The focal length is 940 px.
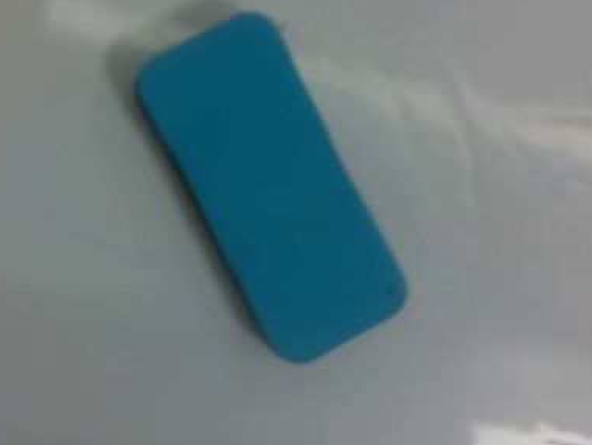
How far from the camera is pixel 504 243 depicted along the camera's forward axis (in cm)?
33.3

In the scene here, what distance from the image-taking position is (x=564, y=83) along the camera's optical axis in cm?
33.7

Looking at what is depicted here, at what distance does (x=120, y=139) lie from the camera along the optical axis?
29.8 cm

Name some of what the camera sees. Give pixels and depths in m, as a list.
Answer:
- eraser [272, 184]: 0.296 m

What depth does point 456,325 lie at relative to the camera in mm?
328

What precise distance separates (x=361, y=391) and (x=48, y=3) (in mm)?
162

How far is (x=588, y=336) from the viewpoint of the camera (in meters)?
0.342

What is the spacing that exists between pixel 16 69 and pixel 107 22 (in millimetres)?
32

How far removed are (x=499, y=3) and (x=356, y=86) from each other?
0.059m

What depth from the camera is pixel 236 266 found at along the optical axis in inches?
11.61

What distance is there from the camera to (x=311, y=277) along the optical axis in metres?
0.299

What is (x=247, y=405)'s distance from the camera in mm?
308

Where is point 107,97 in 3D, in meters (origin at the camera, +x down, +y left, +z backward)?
(-0.040, 0.060, -0.296)

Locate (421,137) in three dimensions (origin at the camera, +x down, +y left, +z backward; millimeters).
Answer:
(-29, -43, -324)

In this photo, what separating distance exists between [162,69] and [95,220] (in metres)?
0.052
